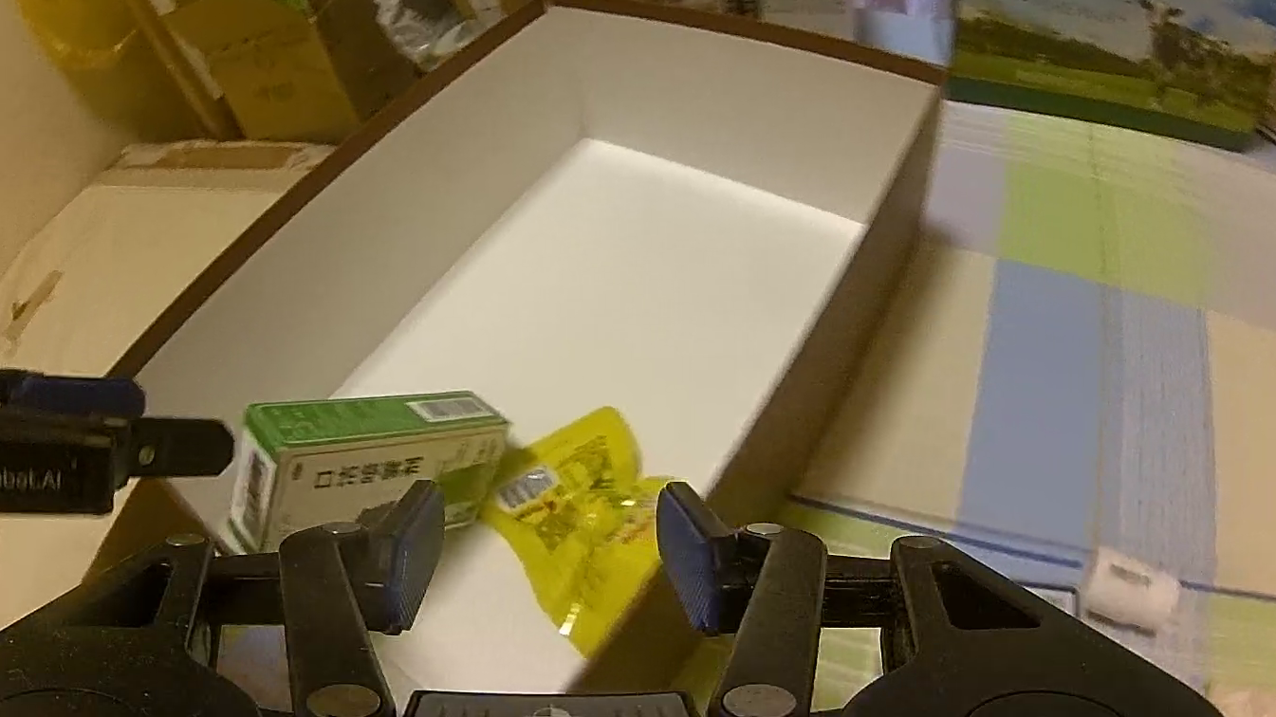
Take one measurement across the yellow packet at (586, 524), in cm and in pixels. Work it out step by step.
Real span ≈ 6.8 cm
Edge pixels: (526, 570), (649, 478)
Span in pixels = sqrt((649 - 526)^2 + (570 - 478)^2) = 154 px
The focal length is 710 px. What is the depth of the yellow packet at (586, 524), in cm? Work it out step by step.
Depth = focal length * real span / span in pixels = 710 * 6.8 / 154 = 31.4 cm
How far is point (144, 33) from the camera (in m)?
1.096
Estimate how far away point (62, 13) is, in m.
1.020
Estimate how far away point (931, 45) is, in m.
0.475
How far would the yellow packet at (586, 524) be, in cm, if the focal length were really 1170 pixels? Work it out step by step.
Depth = focal length * real span / span in pixels = 1170 * 6.8 / 154 = 51.7 cm
